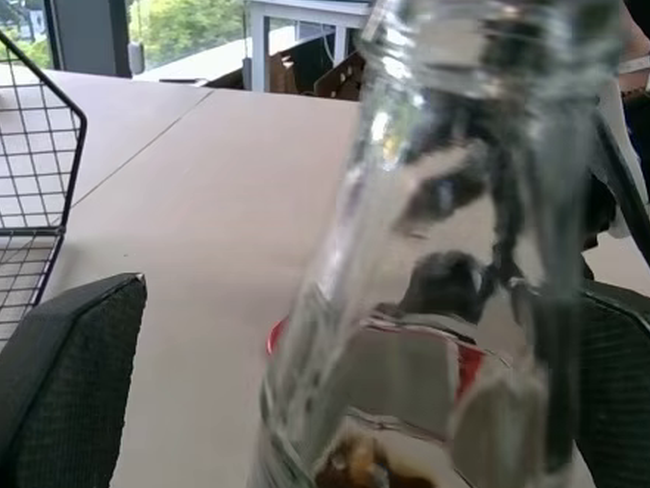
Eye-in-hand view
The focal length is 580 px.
When the spot at (5, 404) and the spot at (8, 227) are compared by camera distance, the farther is the spot at (8, 227).
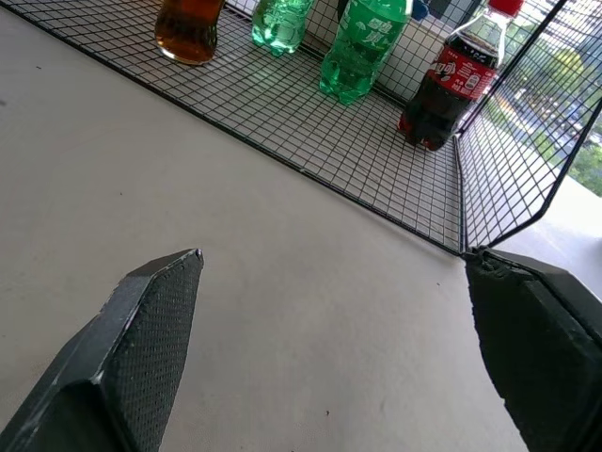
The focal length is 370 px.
When the spot at (184, 57) and the spot at (186, 132) are compared by camera distance, the farther is the spot at (184, 57).
